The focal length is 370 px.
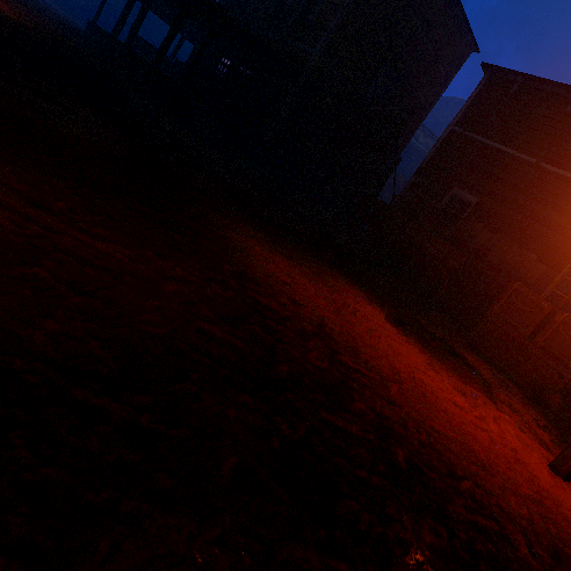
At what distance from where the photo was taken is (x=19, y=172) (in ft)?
9.51

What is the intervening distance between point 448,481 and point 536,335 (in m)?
6.42

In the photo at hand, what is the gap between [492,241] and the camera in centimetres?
1027

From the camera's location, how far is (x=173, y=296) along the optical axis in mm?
2645

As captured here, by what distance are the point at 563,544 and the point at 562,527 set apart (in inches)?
12.3

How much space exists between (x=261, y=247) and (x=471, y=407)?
3.34m

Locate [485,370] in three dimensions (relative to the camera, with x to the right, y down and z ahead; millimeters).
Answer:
(3883, 1644, 6919)

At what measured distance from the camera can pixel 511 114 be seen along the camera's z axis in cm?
1053

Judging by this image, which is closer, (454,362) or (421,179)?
(454,362)

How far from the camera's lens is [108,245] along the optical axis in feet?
8.91

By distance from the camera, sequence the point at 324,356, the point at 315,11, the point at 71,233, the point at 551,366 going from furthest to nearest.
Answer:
1. the point at 315,11
2. the point at 551,366
3. the point at 324,356
4. the point at 71,233

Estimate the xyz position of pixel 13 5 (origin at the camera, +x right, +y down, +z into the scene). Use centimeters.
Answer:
(-909, -947, 1296)

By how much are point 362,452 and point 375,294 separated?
4.97 metres

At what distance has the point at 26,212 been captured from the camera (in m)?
2.48

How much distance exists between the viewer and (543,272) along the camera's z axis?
929cm

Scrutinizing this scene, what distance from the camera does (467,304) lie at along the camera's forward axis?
10592 mm

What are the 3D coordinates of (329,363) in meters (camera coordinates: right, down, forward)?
(0.38, 0.66, 3.17)

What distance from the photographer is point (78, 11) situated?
4181 cm

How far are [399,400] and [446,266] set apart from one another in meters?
6.77

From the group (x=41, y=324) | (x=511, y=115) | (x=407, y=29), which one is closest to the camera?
(x=41, y=324)

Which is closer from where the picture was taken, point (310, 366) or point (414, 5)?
point (310, 366)

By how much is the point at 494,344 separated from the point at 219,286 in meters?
7.21
